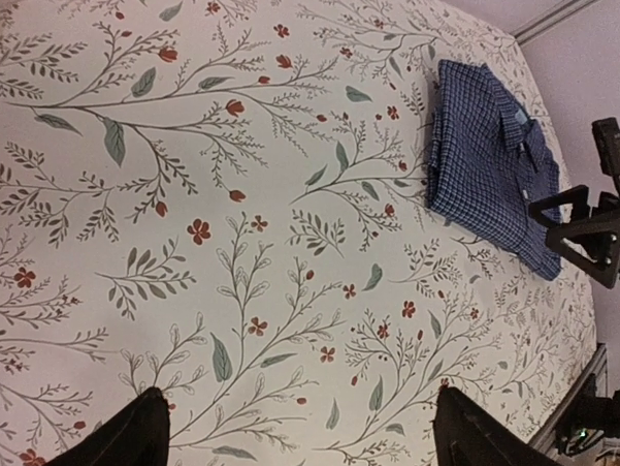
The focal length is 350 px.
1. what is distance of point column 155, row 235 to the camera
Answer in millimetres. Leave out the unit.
223
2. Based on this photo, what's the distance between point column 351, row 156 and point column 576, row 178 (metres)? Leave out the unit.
0.609
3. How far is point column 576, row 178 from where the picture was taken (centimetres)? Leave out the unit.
60.1
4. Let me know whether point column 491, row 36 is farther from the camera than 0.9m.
No.
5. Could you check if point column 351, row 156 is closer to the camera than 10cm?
No.
